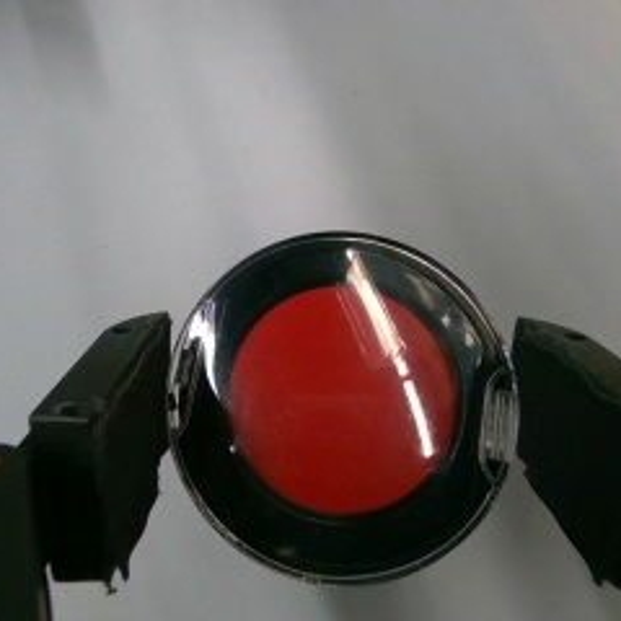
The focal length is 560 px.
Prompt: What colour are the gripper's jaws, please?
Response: Black

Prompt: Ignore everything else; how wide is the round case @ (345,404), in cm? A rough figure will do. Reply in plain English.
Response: The span of the round case @ (345,404) from edge to edge is 5 centimeters.

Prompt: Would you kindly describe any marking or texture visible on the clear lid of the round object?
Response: The lid is smooth and glossy, with bright streaks of reflected light across it.

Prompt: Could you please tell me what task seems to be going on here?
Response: A gripper seems to be grasping or releasing a round case with a clear lid.

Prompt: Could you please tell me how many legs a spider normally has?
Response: Eight legs

